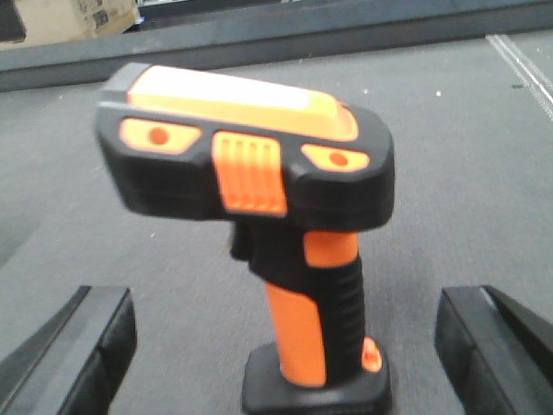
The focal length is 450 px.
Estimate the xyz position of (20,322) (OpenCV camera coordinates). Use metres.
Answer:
(-0.192, 0.086, 0.351)

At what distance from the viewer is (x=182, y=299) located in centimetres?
34.0

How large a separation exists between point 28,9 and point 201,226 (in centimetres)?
69.4

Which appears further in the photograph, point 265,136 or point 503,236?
point 503,236

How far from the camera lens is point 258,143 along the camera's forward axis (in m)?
0.148

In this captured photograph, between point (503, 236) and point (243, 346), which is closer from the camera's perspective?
point (243, 346)

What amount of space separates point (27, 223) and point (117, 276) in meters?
0.164

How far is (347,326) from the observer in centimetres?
21.1

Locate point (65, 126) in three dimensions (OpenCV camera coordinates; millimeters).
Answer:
(-319, -123, 696)

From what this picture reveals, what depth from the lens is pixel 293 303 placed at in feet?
0.668

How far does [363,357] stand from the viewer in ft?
0.777

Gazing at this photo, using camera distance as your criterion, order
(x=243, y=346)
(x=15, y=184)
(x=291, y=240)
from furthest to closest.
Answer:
(x=15, y=184), (x=243, y=346), (x=291, y=240)

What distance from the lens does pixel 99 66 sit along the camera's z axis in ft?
2.782

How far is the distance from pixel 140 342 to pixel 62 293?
10.1cm

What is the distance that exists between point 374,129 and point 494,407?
0.337 feet

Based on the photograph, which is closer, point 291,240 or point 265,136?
point 265,136

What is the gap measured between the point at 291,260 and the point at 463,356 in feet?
0.318

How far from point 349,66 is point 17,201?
1.597 feet

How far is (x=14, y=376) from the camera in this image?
0.082m

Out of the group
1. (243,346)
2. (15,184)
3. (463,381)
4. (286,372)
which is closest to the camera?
(463,381)

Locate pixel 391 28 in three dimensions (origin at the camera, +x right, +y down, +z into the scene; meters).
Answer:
(0.182, -0.286, 0.722)

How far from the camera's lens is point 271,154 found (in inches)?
5.76

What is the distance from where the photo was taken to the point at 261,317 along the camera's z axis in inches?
12.30
